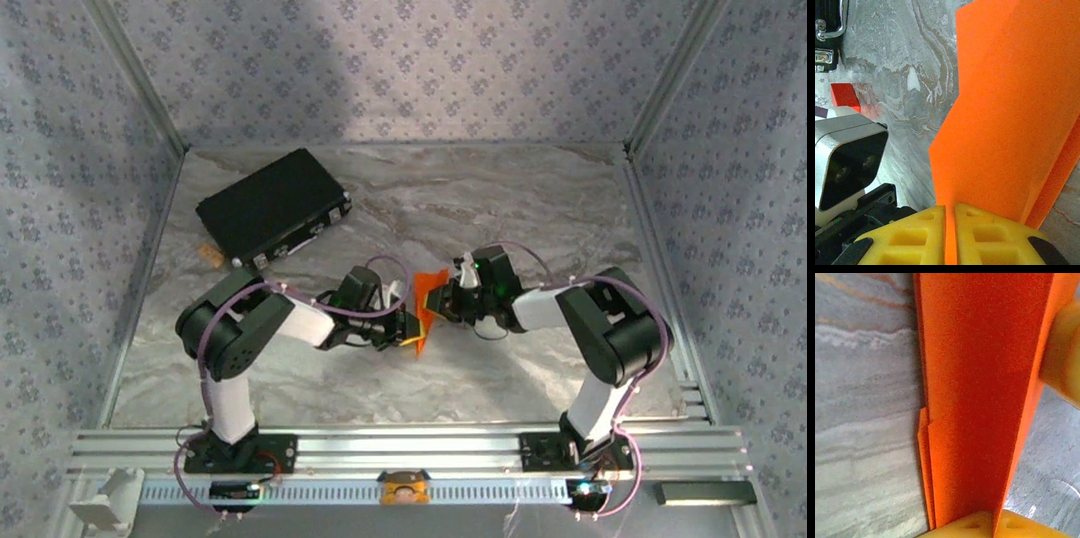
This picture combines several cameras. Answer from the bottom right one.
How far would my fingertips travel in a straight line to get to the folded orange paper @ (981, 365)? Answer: It measures 2.2 inches.
